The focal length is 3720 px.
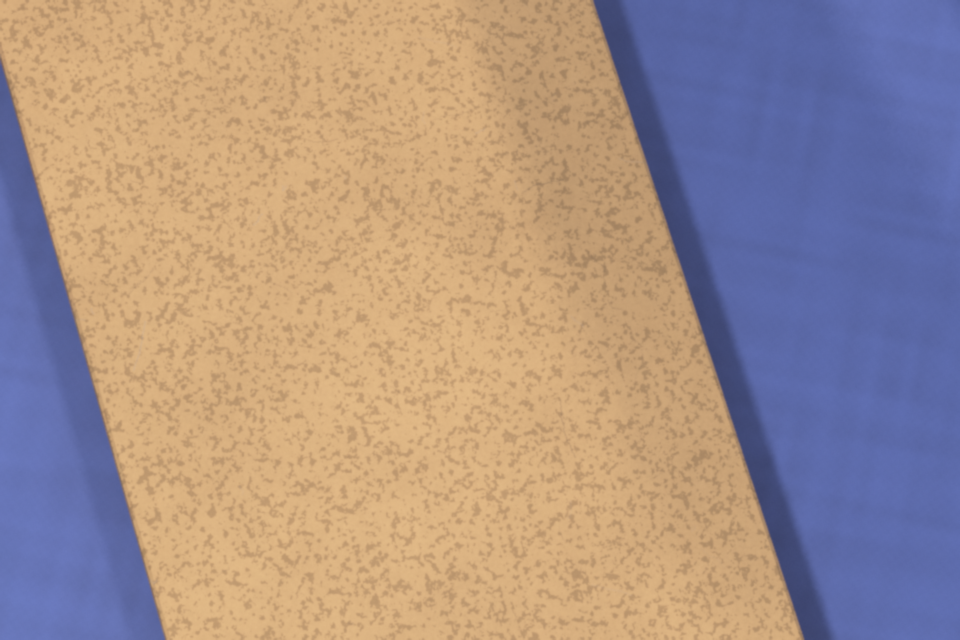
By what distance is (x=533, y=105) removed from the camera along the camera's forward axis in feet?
2.688

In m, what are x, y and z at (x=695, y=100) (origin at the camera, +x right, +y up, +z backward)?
(0.049, 0.050, -0.845)

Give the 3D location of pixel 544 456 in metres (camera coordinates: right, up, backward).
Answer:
(0.014, -0.029, -0.797)

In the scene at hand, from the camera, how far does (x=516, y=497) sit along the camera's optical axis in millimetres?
794

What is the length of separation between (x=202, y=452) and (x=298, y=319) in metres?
0.036

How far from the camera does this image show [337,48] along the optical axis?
0.821 meters

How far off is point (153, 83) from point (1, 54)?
0.112ft

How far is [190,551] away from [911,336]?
170 mm

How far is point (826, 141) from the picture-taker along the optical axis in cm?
84.4

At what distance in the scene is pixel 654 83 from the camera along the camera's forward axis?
846 millimetres

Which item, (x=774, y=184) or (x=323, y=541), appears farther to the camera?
(x=774, y=184)

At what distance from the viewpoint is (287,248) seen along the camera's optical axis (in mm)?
808

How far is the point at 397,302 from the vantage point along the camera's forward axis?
2.642ft

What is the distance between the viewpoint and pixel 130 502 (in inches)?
31.13

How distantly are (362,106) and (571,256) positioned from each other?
0.057m

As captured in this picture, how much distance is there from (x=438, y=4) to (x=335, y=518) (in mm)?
119

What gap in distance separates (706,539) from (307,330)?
97 millimetres

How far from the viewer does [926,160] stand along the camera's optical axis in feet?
2.768

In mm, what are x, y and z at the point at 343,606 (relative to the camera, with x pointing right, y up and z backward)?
(-29, -61, -786)

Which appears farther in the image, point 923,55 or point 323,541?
point 923,55
